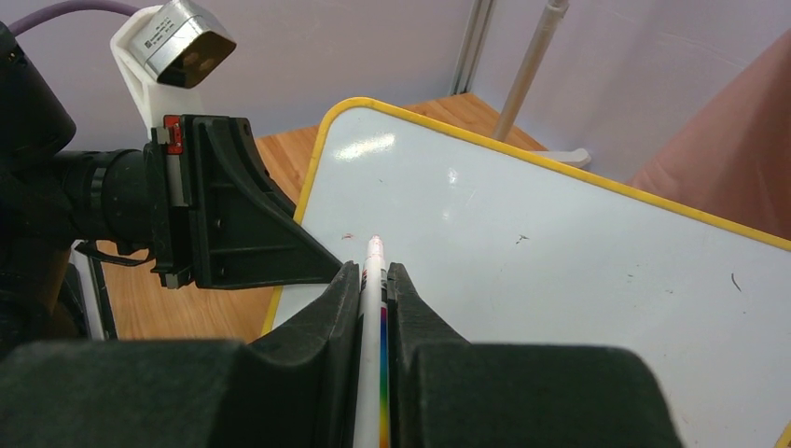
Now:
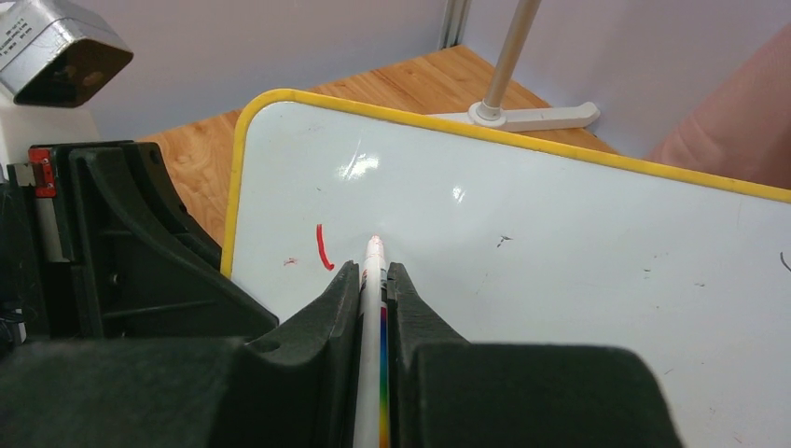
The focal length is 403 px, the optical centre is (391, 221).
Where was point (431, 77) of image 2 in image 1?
[443, 117]
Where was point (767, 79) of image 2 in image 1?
[705, 132]
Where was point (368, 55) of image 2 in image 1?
[388, 95]
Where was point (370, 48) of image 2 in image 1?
[390, 89]
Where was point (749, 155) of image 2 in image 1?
[698, 189]
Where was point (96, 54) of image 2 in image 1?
moved
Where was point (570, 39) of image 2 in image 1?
[566, 93]
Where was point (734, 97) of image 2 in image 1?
[684, 144]
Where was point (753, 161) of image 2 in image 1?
[701, 193]
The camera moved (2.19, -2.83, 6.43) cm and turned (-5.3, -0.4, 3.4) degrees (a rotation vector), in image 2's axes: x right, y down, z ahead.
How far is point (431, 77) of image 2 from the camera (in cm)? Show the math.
In image 1: (443, 117)
Lens distortion: small
Without the rotation = (443, 117) rotated by (5.3, 0.4, -3.4) degrees = (440, 73)
Disparity in x = 440 - 431 = 9 px, too small to triangulate
Depth ≈ 67.9 cm
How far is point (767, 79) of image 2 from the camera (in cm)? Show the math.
In image 1: (705, 132)
Lens distortion: small
Without the rotation = (705, 132) rotated by (5.3, 0.4, -3.4) degrees = (711, 72)
Disparity in x = 711 - 767 = -56 px
Pixels from centre = 711 - 391 = 320 px
Depth = (focal length × move right - pixels from centre × move ahead) / disparity = (403 × 2.19 - 320 × 6.43) / (-56) = (882.57 - 2057.6) / (-56) = -1175.03 / (-56) = 21.0 cm
